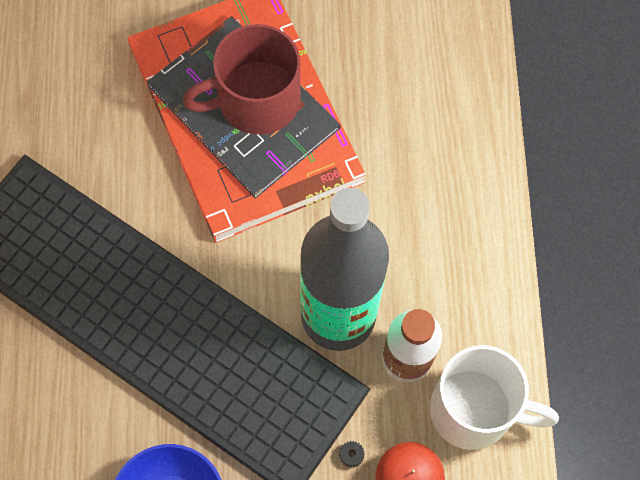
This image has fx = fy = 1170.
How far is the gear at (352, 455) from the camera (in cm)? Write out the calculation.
True size ~ 2.4 cm
Edges: (342, 445), (360, 462)
Size in the image = sqrt((360 - 342)**2 + (462 - 445)**2) = 25 px
Depth = focal length * true size / size in the image = 1170 * 2.4 / 25 = 112.3 cm
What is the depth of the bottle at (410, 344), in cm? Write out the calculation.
True size ~ 4.8 cm
Edges: (387, 337), (436, 353)
Size in the image = sqrt((436 - 387)**2 + (353 - 337)**2) = 52 px
Depth = focal length * true size / size in the image = 1170 * 4.8 / 52 = 108.0 cm
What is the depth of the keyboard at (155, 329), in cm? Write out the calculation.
True size ~ 13.0 cm
Edges: (122, 379), (196, 270)
Size in the image = sqrt((196 - 122)**2 + (379 - 270)**2) = 132 px
Depth = focal length * true size / size in the image = 1170 * 13.0 / 132 = 115.2 cm
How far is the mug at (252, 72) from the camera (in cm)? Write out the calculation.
True size ~ 10.9 cm
Edges: (232, 124), (272, 26)
Size in the image = sqrt((272 - 232)**2 + (124 - 26)**2) = 106 px
Depth = focal length * true size / size in the image = 1170 * 10.9 / 106 = 120.3 cm
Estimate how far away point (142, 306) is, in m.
1.159
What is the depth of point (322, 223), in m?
0.985
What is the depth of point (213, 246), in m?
1.199
